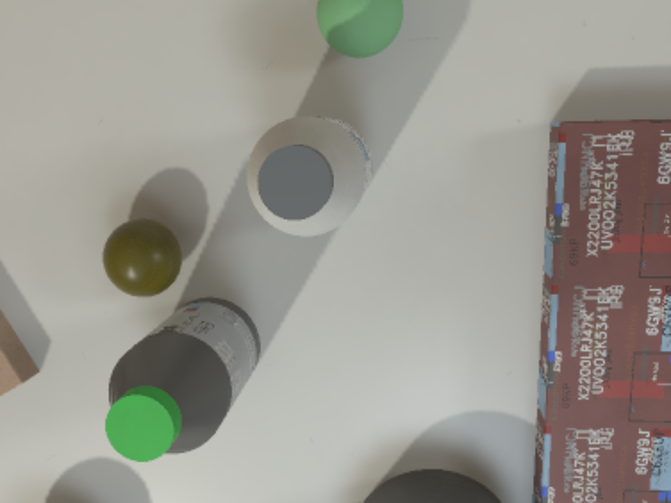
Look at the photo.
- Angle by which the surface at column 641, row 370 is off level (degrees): 0
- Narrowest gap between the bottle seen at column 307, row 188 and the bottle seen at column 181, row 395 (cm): 6.5
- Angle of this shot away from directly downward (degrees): 9
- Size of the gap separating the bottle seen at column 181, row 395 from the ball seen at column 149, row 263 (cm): 1.3
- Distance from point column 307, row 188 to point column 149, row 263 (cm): 13.4
